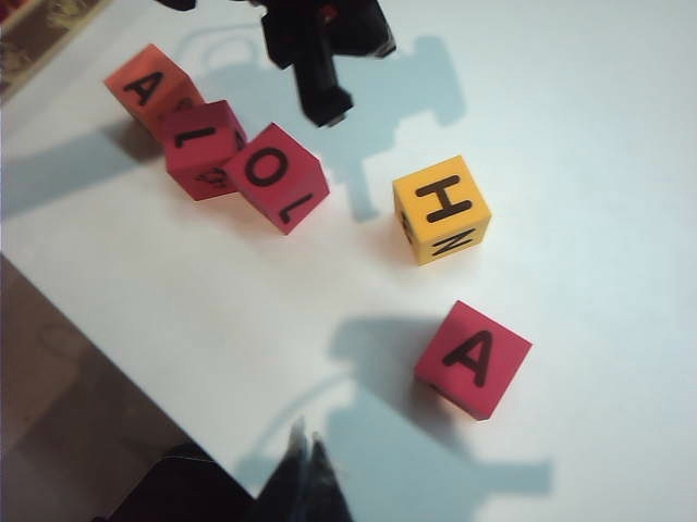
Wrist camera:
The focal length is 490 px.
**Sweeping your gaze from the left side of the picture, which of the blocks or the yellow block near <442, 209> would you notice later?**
The yellow block

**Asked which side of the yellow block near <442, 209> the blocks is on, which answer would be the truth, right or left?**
Left

